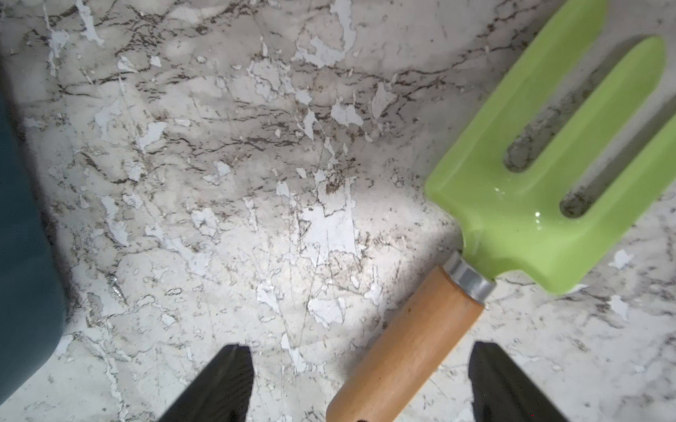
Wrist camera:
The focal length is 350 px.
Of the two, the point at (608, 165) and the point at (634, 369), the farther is the point at (634, 369).
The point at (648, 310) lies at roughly 14.4 cm from the camera.
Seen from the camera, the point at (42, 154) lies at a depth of 15.9 cm.
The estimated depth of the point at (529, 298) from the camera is 14.9 cm.
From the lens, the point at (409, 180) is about 14.0 cm away.
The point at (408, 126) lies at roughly 13.3 cm from the camera.
